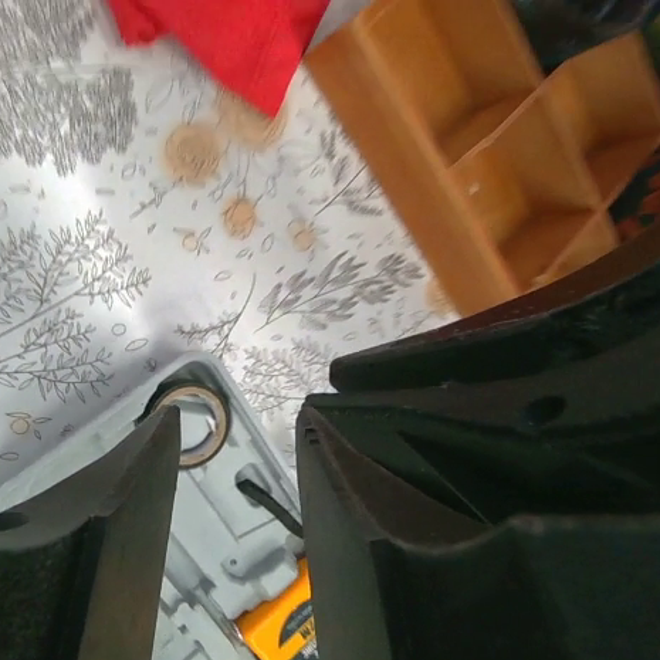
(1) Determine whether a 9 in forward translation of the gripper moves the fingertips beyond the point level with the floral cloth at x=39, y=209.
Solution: yes
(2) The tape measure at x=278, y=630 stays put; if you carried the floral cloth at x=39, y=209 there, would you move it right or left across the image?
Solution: right
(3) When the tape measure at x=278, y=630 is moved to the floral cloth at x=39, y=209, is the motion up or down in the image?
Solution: up
